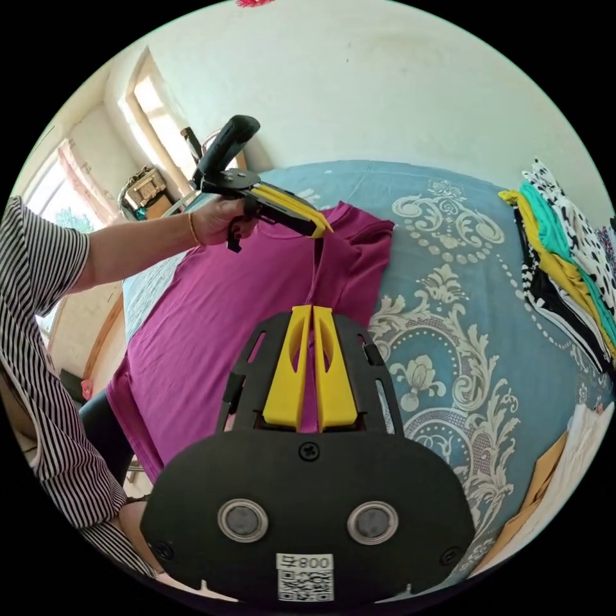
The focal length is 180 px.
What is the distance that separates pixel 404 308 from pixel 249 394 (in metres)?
0.188

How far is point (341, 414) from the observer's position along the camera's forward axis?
0.060 m

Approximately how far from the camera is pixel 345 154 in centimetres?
51.9

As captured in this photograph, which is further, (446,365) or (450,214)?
(450,214)

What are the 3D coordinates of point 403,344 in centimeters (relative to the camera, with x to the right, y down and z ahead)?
(9.9, 3.4, 17.3)

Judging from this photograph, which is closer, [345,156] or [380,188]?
[380,188]

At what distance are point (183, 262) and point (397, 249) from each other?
1.719 feet

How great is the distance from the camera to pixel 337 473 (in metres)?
0.038

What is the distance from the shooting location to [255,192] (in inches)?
7.10

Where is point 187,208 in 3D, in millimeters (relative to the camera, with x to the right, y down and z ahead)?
(-775, -653, 868)

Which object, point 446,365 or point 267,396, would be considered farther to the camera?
point 446,365

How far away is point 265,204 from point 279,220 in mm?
24

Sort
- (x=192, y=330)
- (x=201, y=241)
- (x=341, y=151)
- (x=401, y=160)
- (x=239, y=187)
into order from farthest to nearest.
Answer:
(x=341, y=151) → (x=401, y=160) → (x=192, y=330) → (x=201, y=241) → (x=239, y=187)

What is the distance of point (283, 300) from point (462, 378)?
238 mm

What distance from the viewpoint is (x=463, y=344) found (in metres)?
0.148

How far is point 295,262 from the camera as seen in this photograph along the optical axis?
0.286 m

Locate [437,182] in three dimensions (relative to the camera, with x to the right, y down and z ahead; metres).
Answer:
(0.328, -0.334, 0.320)

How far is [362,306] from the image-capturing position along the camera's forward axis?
0.203 metres

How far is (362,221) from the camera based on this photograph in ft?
0.945

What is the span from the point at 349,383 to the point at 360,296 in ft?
0.497

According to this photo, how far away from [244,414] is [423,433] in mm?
161

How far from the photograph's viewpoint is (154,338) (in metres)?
0.304

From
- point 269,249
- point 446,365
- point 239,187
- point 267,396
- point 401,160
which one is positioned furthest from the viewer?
point 401,160
